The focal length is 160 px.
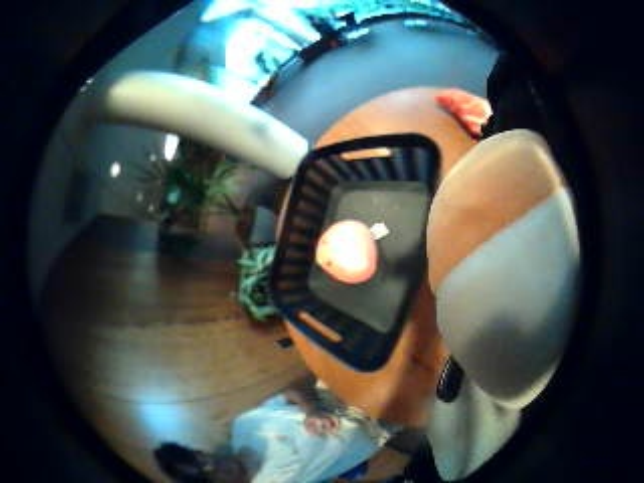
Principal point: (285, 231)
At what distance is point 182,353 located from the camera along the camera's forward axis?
616 mm

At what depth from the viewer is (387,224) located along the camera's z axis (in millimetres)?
302

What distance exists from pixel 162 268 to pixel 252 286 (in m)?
1.096

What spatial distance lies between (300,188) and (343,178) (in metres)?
0.124

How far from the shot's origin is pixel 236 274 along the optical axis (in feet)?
5.828

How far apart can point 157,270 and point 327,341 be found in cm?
174.7

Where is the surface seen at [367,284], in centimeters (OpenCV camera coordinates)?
(17.5, 11.6, 30.3)

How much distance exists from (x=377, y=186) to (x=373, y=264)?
0.198 metres

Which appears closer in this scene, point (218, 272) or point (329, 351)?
point (329, 351)

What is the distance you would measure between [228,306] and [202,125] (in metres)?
1.515

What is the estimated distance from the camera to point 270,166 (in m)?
1.581

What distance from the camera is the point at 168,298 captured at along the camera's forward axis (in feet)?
3.244

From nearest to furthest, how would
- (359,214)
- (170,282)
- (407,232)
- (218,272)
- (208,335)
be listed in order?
(407,232) < (359,214) < (208,335) < (170,282) < (218,272)

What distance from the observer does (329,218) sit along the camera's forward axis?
0.419 metres

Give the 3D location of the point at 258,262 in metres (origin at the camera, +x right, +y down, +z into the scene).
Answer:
(-0.197, 0.227, 1.103)

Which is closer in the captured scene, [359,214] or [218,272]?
[359,214]

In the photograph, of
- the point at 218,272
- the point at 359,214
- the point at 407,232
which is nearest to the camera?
the point at 407,232

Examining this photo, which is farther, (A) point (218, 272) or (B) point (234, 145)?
(A) point (218, 272)

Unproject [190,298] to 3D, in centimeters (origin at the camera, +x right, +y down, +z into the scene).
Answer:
(-79.5, 56.5, 110.1)

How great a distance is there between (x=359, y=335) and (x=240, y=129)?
1.537m

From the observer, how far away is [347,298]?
327 mm

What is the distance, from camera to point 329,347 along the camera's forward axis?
20.9 cm

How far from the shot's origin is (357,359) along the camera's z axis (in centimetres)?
17.8
